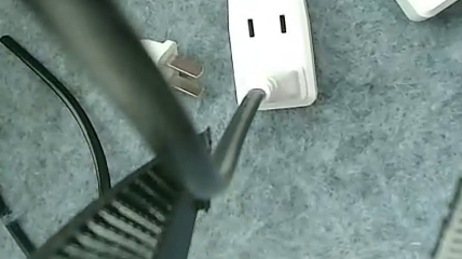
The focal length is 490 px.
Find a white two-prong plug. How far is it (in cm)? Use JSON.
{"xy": [180, 71], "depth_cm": 20.1}
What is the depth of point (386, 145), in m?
0.188
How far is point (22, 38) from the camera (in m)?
0.233
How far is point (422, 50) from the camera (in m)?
0.182
